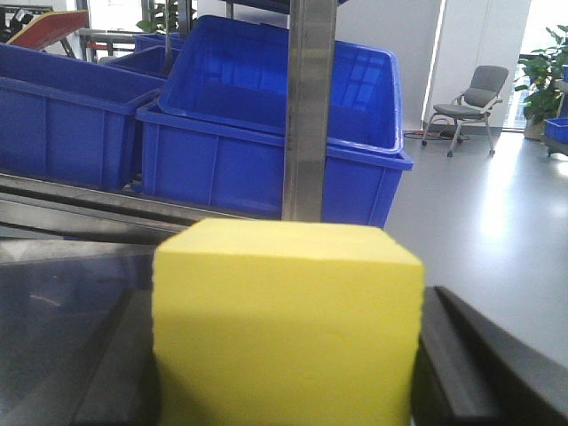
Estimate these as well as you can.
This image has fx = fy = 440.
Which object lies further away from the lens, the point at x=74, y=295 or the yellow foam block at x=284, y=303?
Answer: point at x=74, y=295
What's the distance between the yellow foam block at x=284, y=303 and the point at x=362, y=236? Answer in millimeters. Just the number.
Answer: 28
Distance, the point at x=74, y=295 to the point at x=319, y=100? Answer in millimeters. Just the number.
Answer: 422
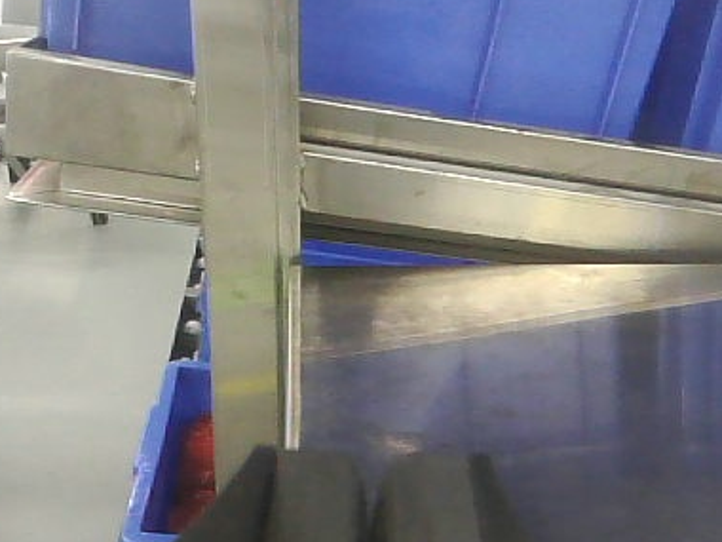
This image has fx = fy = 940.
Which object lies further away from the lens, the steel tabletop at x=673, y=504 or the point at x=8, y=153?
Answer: point at x=8, y=153
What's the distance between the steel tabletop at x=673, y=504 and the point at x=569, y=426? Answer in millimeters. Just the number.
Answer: 63
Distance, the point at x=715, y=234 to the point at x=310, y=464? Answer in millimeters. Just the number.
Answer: 610
